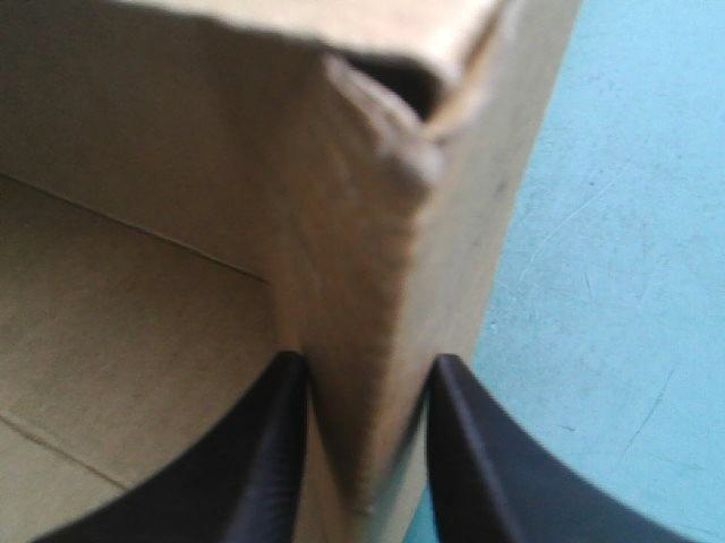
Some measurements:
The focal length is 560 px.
**Question:** For the surface at (451,356) and the surface at (544,303), whose distance to the camera is larger?
**Answer:** The surface at (544,303)

**Question:** depth from camera for the surface at (254,407)
Round it.
**Answer:** 9 cm

**Question:** How far off is the surface at (532,279) from the surface at (451,356)? Round it.
**Answer:** 15 cm

**Question:** Let me know the depth of the surface at (532,279). Round it.
**Answer:** 25 cm

**Question:** Please tell me the depth of the surface at (32,424) as seen from the camera. Round it.
**Answer:** 23 cm

